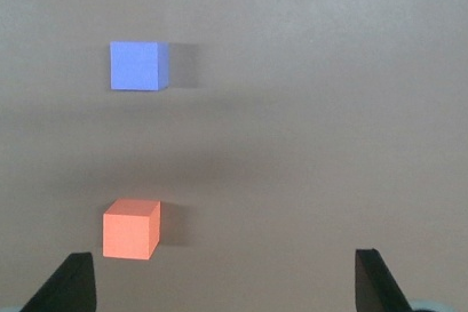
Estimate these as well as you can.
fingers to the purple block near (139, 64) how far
424 mm
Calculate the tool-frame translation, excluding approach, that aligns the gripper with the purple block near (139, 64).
left: 130 mm, up: 56 mm
